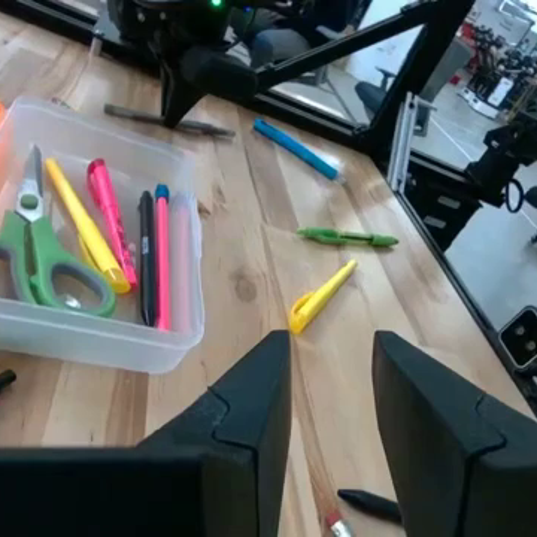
Check whether the pink marker located at (163,188) lies right of the TCP. Return a boolean. False
Can you see if the green-handled scissors located at (27,246) is left of the fingertips? Return a boolean. True
Looking at the image, is the yellow marker located at (93,245) situated on the gripper's left or right? left
How far does the TCP still need to travel forward to reach the level of the pink marker located at (163,188)? (in centimeters) 29.6
